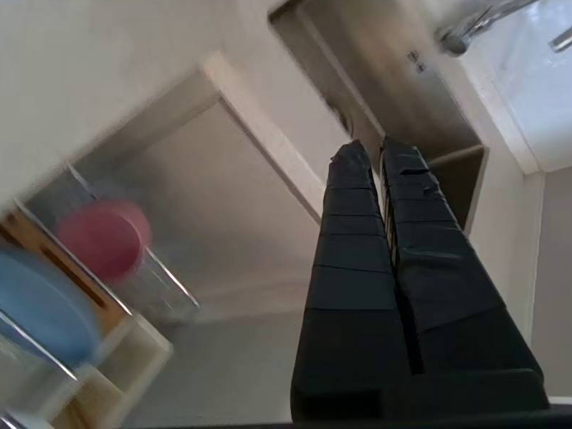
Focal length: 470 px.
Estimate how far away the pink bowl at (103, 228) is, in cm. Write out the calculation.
Actual span ≈ 10.0 cm
Edge pixels: (83, 208), (138, 263)
Span in the image = sqrt((138 - 83)^2 + (263 - 208)^2) = 78 px
Distance from the camera = focal length * actual span / span in the image = 470 * 10.0 / 78 = 60.3 cm
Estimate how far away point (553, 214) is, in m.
0.99
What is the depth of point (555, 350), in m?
0.72
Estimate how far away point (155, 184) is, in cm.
78.6
